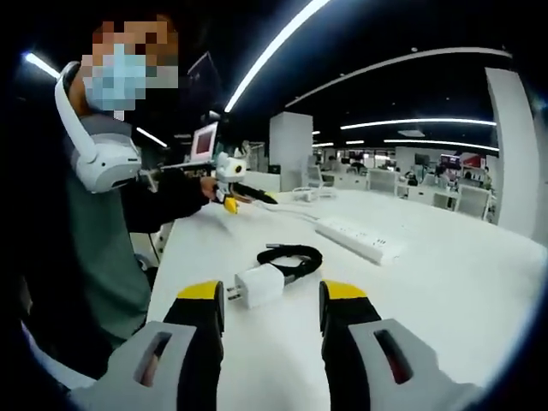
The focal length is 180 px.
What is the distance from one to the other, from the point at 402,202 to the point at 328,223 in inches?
27.82

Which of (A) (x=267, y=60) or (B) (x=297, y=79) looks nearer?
(A) (x=267, y=60)

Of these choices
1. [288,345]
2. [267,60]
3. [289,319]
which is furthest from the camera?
[267,60]

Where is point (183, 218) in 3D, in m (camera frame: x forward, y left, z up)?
(0.503, 0.269, -0.038)

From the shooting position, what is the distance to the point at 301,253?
29.6 centimetres

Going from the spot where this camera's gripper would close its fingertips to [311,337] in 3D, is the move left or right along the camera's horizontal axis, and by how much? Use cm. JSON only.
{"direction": "right", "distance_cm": 2.5}

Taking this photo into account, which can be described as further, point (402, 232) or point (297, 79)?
point (297, 79)

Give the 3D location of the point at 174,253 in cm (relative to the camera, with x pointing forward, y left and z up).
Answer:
(29.2, 18.1, -8.7)

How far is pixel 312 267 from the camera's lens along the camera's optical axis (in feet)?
0.749

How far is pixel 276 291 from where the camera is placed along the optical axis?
0.624ft

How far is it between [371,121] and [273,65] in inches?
124.34

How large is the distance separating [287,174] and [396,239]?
4904 mm

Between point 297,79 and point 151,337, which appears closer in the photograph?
point 151,337

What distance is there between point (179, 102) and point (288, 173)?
4.245 m

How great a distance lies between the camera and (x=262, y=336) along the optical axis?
0.437 feet

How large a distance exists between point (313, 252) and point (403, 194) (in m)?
2.560

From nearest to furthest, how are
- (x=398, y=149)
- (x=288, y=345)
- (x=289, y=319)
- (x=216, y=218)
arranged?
(x=288, y=345) < (x=289, y=319) < (x=216, y=218) < (x=398, y=149)

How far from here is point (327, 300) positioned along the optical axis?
0.085m

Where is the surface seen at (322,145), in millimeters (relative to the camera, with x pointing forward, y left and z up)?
(5915, -1738, 2129)

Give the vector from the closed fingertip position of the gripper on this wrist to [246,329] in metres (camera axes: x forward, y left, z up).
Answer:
(0.014, 0.036, -0.062)

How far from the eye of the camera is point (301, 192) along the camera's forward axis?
0.858m

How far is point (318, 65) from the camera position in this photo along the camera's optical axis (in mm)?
2486

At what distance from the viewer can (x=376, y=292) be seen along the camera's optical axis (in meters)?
0.198

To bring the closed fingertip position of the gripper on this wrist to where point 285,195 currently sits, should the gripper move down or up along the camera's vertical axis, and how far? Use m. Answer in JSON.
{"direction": "up", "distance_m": 0.109}

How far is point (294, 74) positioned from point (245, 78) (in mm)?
986

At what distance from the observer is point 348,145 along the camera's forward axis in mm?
5335

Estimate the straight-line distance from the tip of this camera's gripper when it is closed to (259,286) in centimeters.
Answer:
6.8
